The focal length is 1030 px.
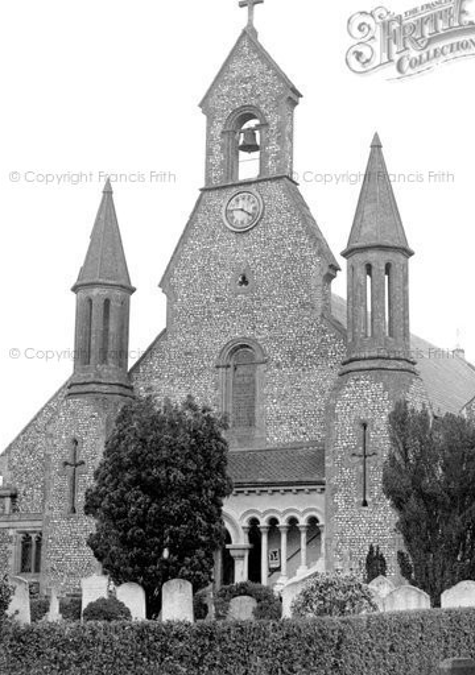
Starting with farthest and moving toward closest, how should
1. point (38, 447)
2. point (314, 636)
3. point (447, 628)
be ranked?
point (38, 447) → point (447, 628) → point (314, 636)

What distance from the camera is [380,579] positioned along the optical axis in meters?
23.3

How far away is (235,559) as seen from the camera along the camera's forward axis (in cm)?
3386

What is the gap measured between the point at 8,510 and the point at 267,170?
16413 millimetres

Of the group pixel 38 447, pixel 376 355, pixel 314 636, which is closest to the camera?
pixel 314 636

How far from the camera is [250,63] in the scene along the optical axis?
39.2m

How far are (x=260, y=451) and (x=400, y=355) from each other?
5.85m

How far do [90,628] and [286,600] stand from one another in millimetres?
7870

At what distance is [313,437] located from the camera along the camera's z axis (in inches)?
1360

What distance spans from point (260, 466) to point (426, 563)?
9057mm

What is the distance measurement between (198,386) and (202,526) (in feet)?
28.5

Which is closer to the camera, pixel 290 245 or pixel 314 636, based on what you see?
pixel 314 636

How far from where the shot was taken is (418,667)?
16.6 meters

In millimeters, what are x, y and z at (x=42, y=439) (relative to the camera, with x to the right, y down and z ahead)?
(-7759, 4078, 40961)

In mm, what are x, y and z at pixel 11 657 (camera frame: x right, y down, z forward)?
(-2872, 4061, 13000)

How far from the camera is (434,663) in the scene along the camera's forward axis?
17.1m

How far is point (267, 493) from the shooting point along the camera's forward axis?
33.5 meters

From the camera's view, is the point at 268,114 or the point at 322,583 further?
the point at 268,114

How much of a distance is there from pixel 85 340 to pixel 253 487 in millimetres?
8594

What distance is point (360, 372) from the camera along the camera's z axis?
32.8 metres

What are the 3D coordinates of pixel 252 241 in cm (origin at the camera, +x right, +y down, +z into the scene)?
(55, -346, 3724)

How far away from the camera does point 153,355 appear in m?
38.0
